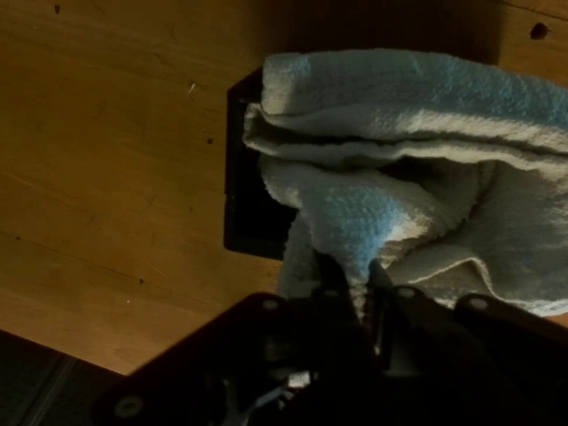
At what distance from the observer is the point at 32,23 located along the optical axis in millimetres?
322

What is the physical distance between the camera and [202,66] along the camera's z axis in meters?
0.312

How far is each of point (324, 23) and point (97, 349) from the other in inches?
16.62

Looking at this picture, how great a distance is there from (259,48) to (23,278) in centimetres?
36.1

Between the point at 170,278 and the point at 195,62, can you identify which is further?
the point at 170,278

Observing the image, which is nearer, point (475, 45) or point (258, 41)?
point (475, 45)

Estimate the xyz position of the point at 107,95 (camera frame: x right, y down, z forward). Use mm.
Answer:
(-139, -93, 338)

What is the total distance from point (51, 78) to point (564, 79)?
0.364m

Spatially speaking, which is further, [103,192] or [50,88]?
[103,192]

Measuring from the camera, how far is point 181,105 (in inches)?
12.98

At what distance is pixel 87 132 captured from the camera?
35.7 cm

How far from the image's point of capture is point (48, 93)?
347mm

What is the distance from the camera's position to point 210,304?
421 millimetres

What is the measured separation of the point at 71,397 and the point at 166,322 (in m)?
0.685

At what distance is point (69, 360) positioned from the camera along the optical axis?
0.969m

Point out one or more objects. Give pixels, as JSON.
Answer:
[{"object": "box", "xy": [252, 219]}, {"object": "towel", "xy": [435, 113]}]

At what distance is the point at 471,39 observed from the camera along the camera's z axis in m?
0.272

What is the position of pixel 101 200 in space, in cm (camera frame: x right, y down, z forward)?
(-16.6, -1.2, 38.8)
